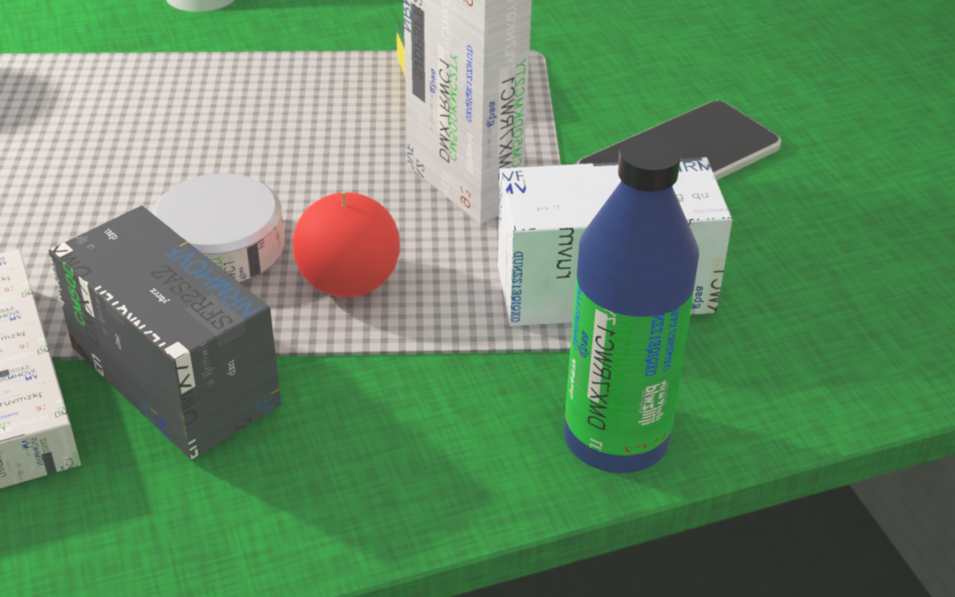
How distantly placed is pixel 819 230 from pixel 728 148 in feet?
0.332

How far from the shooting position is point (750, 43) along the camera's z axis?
113.9 centimetres

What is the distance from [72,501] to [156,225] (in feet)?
0.550

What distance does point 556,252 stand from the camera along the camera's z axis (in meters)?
0.831

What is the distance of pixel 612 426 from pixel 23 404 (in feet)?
1.072

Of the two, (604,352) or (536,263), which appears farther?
(536,263)

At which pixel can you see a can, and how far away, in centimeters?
(227, 221), 88.7 centimeters

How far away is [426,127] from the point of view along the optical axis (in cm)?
95.1

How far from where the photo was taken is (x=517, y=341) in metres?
0.857

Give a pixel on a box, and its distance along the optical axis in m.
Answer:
(168, 329), 0.744 m

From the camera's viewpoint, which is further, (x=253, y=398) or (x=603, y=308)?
(x=253, y=398)

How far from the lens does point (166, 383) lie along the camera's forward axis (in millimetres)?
751

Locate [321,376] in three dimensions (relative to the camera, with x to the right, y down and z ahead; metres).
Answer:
(-0.095, 0.047, 0.835)

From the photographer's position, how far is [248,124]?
1.033 m

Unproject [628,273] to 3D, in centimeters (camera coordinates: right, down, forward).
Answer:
(7.6, -1.3, 68.7)

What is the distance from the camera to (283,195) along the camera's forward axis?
3.171ft

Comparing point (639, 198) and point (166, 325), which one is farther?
point (166, 325)

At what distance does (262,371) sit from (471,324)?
0.486ft

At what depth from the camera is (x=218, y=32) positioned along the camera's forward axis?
1.139m
